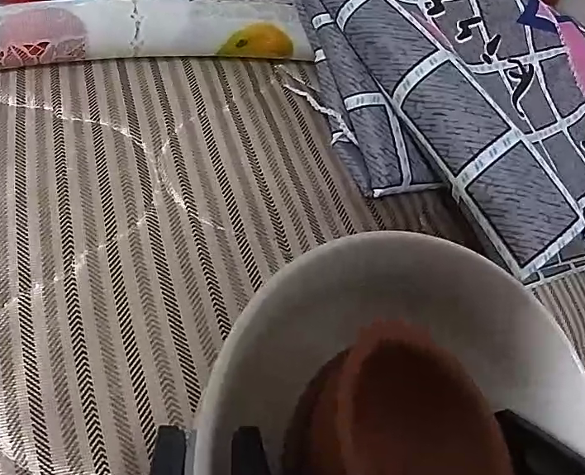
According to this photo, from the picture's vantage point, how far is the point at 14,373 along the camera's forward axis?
5.19 inches

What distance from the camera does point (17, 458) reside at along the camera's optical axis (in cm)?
11.8

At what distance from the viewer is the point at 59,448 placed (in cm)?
12.5

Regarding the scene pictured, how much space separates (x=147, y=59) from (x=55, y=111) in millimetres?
58

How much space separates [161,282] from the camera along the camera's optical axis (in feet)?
0.55

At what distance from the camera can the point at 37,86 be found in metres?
0.20

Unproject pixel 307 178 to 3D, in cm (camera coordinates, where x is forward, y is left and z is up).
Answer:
(21.9, -0.7, 2.5)

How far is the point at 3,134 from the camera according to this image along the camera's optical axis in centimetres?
18.0

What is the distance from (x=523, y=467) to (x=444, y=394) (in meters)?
0.04

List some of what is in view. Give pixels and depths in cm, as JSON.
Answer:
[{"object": "wide white ceramic bowl", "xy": [380, 301], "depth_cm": 13.6}, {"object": "brown clay dish", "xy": [413, 450], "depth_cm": 12.7}]

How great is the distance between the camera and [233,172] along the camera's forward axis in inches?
8.13

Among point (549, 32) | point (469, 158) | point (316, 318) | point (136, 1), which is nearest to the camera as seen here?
point (316, 318)

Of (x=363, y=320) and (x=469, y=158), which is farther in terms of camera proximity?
(x=469, y=158)

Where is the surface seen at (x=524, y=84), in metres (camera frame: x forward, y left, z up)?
(0.262, -0.134, 0.090)

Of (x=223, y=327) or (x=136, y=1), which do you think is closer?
(x=223, y=327)

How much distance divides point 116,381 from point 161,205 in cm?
7.1

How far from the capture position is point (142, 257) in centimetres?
17.0
